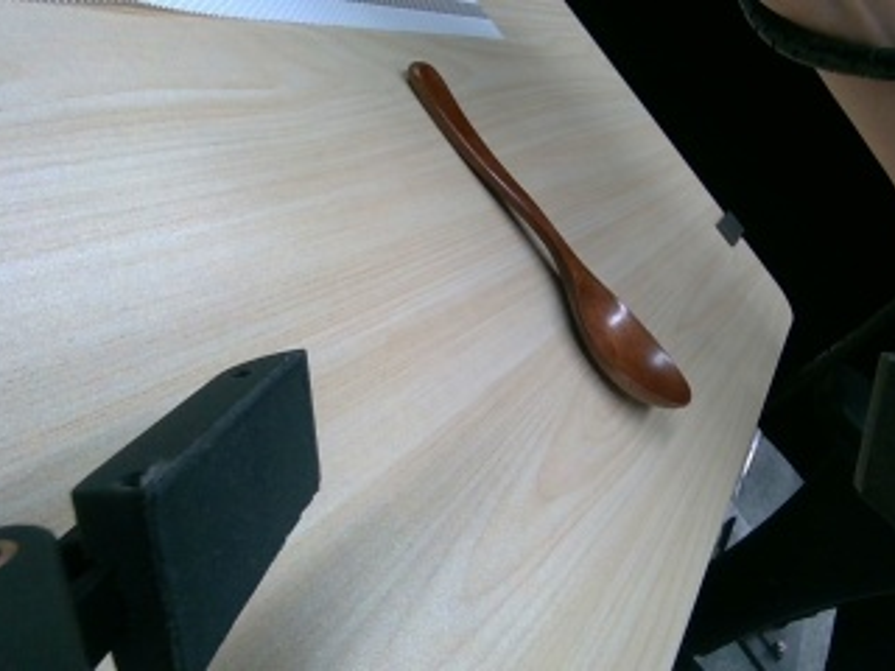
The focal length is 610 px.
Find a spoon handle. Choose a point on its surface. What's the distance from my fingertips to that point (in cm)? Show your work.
Where the fingertips would meet: at (586, 376), depth ~ 11.4 cm
Spoon handle: at (429, 88), depth ~ 25.6 cm
Ahead = object depth - fingertip depth = 25.6 - 11.4 = 14.2 cm
Right of the fingertips ~ -5.4 cm
Down from the fingertips ~ -11.3 cm
Total distance = sqrt(ahead**2 + right**2 + down**2) = sqrt(14.2**2 + (-5.4)**2 + (-11.3)**2) = 18.9 cm
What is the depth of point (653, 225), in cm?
36.4
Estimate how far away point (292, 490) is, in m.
0.09
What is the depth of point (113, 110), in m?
0.16
